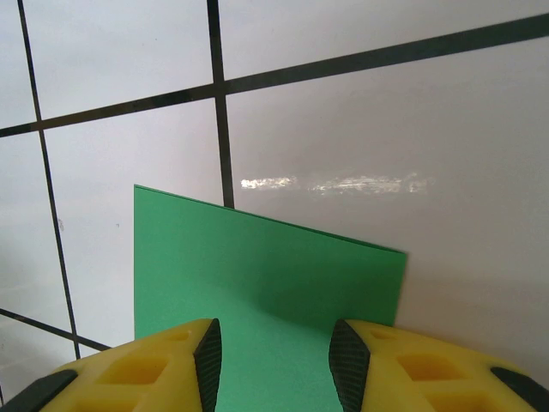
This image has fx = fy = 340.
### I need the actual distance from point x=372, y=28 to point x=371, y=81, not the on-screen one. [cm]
~1.1 cm.

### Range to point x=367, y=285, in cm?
~8.6 cm.

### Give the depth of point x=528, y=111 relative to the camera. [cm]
~6.4 cm.

